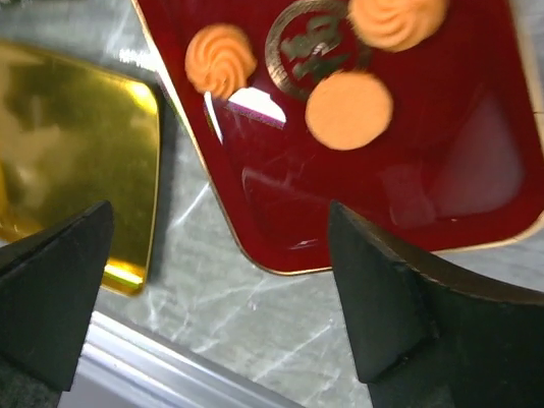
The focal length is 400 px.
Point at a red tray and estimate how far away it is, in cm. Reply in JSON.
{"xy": [453, 178], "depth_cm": 21.0}
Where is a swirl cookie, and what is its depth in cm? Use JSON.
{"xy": [399, 3], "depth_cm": 18.2}
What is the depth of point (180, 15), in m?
0.23
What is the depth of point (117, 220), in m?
0.31
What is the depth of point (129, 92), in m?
0.26
